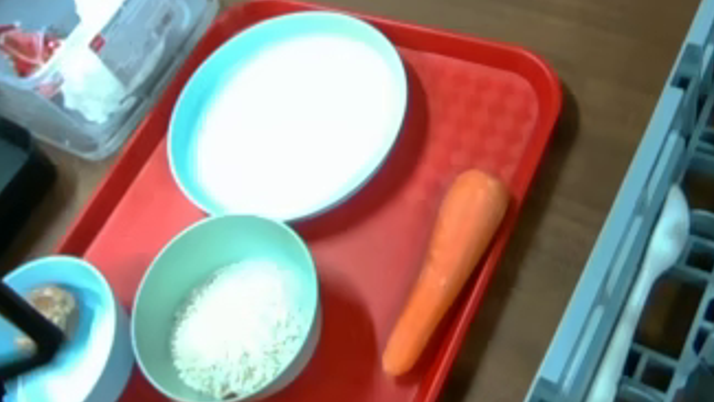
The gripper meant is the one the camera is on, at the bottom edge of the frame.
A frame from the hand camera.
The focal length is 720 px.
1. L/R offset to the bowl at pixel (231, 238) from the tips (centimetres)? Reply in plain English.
To be in line with the bowl at pixel (231, 238), the fingertips should slide 7.2cm left.
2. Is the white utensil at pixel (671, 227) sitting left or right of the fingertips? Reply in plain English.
To line up with the white utensil at pixel (671, 227), the gripper must shift right.
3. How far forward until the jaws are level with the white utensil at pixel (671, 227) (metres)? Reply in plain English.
Along the gripper's pointing direction, the white utensil at pixel (671, 227) lies ahead of the fingertips by 0.250m.
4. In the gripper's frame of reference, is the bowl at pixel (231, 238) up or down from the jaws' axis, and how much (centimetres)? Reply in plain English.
The TCP, moving up or down in the gripper's frame to center on the bowl at pixel (231, 238), needs to go 17.9cm down.
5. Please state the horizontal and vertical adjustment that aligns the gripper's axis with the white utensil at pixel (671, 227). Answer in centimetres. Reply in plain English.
Aligning the claw with the white utensil at pixel (671, 227) in gripper coordinates takes 17.3cm right and 12.7cm down.
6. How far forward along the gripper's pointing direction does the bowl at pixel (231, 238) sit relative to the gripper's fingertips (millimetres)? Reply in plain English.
The along-axis distance from the fingertips to the bowl at pixel (231, 238) works out to 319mm.
